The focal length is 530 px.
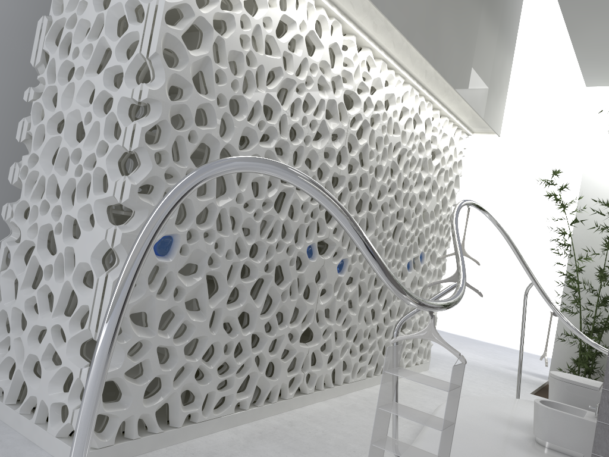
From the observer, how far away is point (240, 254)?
141 inches

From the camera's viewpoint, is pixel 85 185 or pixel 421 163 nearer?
pixel 85 185

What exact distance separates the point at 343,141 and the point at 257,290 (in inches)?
57.8

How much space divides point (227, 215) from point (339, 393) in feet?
7.90

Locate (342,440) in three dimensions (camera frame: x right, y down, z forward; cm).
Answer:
(27, 154, 383)

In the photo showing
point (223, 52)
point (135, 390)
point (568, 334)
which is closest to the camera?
point (135, 390)

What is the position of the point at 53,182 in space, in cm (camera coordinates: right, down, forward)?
(-152, -28, 320)

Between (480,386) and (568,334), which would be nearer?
(480,386)

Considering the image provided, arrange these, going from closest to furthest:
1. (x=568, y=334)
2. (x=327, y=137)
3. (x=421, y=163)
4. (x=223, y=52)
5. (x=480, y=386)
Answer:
(x=223, y=52)
(x=327, y=137)
(x=421, y=163)
(x=480, y=386)
(x=568, y=334)

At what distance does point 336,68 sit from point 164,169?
193 centimetres

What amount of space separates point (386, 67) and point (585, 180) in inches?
173

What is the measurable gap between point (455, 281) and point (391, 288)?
181 centimetres

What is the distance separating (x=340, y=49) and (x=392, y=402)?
8.88 ft

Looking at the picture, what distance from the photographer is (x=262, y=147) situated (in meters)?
3.56

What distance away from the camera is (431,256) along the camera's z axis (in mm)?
6546

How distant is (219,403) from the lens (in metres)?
3.68

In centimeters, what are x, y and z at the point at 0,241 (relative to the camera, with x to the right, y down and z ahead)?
(-200, 9, 346)

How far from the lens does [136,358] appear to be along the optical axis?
296 cm

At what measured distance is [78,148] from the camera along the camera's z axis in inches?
120

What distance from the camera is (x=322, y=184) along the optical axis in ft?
13.9

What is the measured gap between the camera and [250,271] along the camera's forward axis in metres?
3.71

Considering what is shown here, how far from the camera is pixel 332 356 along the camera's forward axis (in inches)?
196

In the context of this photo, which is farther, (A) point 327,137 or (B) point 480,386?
(B) point 480,386
